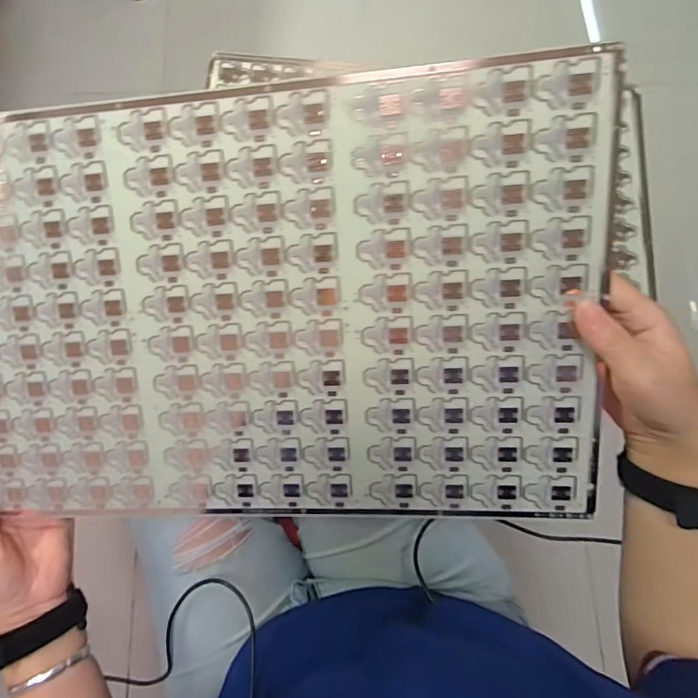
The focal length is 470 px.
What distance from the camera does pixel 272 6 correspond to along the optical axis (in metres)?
0.94

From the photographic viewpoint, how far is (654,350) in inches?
12.30

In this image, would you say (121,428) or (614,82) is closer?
(614,82)

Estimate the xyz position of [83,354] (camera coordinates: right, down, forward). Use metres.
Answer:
(-0.196, 0.003, 0.325)

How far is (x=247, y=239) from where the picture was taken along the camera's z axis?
0.30 meters

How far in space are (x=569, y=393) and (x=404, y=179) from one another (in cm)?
17.8

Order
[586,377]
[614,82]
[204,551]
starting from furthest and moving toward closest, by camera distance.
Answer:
[204,551], [586,377], [614,82]

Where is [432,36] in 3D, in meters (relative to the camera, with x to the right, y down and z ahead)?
(0.357, -1.352, 1.905)

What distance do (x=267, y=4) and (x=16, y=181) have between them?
0.92 metres

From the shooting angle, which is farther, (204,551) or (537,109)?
(204,551)

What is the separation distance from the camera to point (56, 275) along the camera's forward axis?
305 mm

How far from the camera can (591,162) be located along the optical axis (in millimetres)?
283

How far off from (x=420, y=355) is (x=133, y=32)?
103.7cm

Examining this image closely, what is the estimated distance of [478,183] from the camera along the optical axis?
11.35 inches

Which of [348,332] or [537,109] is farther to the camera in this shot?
[348,332]

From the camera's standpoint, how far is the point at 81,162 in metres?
0.28

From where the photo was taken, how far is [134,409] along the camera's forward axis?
34.2 centimetres

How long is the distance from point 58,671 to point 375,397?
1.036ft

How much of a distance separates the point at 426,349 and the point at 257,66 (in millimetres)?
375

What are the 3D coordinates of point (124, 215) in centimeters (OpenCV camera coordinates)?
(-15.4, -9.2, 29.3)

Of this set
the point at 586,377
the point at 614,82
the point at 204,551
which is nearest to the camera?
the point at 614,82

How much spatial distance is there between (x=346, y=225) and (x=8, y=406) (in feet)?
0.95

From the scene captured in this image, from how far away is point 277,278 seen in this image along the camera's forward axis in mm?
312
